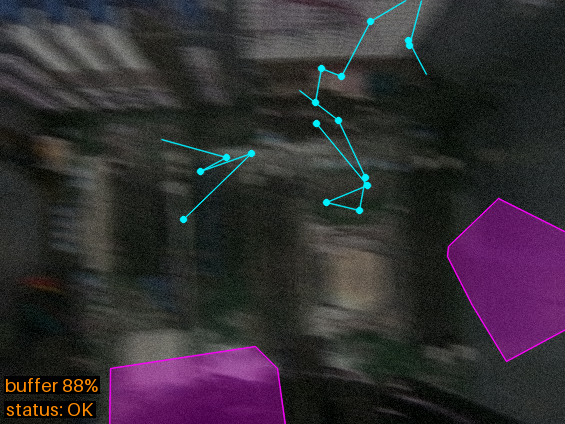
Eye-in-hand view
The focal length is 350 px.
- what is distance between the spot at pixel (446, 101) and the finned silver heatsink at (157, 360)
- ~31.4 cm.
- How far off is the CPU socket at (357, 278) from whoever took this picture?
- ~27.6 cm.
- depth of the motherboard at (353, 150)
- ~28.7 cm.
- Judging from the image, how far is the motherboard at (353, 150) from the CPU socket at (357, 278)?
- ~10.4 cm.
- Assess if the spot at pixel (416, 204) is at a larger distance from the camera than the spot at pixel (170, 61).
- Yes.
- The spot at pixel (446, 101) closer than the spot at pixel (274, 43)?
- No.
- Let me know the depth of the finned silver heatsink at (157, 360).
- ~26.5 cm.
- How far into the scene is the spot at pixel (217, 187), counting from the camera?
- ~28.2 cm.
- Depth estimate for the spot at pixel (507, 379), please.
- ~24.4 cm.
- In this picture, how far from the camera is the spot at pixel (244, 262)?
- ~28.0 cm.
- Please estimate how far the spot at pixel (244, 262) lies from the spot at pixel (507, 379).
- ~20.7 cm.
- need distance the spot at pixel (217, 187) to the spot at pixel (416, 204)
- ~16.3 cm.
